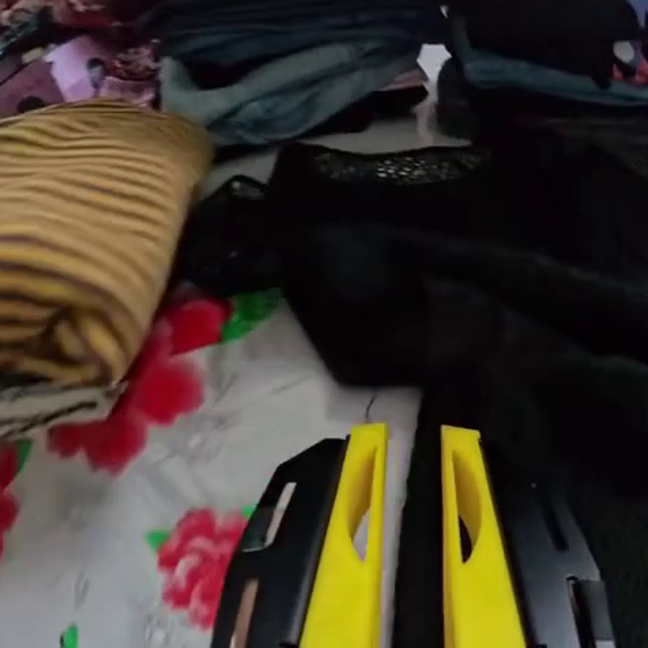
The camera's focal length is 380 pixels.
What's the camera depth reading for the spot at pixel (221,123)?
=> 58.2 centimeters
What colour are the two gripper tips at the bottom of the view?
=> The gripper tips are bright yellow.
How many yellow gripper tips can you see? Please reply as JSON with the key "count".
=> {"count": 2}
is the spot at pixel (132,511) nearer to camera compared to the spot at pixel (283,101)
=> yes
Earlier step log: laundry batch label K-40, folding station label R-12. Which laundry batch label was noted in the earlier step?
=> The laundry batch label was K-40.
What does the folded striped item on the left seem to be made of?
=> Soft woven or knitted fabric
How far is the spot at pixel (198,174) from where the picture was taken?
=> 39.3 centimeters
How much distance separates the camera from the flowered bedspread seen at (172,473)?
=> 32.5 centimeters
